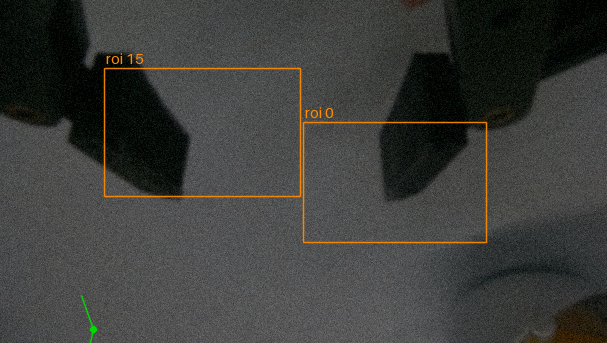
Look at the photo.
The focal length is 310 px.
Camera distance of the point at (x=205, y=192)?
about 0.179 m
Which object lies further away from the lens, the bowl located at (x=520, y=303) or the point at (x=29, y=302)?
the point at (x=29, y=302)
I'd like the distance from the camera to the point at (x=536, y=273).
about 0.152 m
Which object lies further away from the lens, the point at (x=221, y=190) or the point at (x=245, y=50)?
the point at (x=221, y=190)
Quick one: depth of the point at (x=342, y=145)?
about 0.149 m
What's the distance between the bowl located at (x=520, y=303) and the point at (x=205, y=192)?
about 0.164 m
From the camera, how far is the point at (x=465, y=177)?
about 0.145 m
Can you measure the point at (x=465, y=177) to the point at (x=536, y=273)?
about 0.062 m
